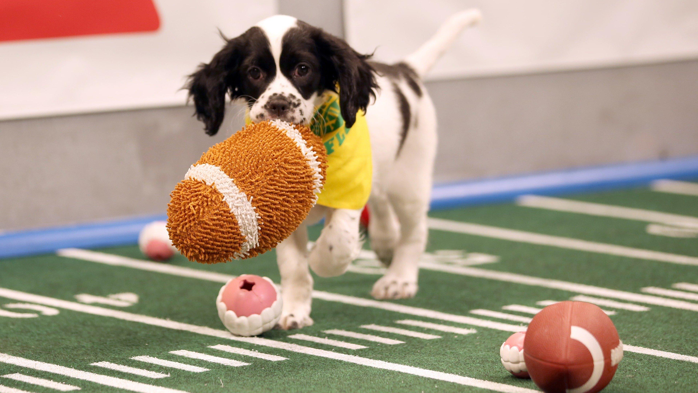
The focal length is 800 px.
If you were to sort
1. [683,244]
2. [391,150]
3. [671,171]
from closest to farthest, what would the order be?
[391,150], [683,244], [671,171]

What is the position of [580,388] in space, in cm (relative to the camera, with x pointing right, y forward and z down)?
(58, 202, 48)

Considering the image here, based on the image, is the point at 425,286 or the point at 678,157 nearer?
the point at 425,286

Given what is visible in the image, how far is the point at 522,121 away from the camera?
6055 mm

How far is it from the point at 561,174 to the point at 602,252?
196cm

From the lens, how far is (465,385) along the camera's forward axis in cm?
226

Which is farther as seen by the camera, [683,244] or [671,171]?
[671,171]

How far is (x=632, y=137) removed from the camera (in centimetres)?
634

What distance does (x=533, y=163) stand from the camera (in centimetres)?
617

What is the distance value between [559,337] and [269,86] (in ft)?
4.07

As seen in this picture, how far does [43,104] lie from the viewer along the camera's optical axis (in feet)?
16.0

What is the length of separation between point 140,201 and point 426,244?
221 centimetres

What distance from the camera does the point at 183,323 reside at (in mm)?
3064

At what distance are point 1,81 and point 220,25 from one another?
135 cm

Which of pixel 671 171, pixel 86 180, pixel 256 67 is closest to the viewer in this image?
pixel 256 67

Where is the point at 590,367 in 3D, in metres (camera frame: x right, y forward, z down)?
(0.60, 2.00, 0.43)

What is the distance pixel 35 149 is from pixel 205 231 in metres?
3.07

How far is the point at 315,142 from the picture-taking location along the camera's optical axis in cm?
263

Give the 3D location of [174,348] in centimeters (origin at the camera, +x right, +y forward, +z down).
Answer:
(-59, 272, 52)

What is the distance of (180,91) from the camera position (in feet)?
16.7

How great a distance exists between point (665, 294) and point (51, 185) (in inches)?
144

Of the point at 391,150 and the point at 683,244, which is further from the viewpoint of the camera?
the point at 683,244

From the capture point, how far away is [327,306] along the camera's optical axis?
328 centimetres
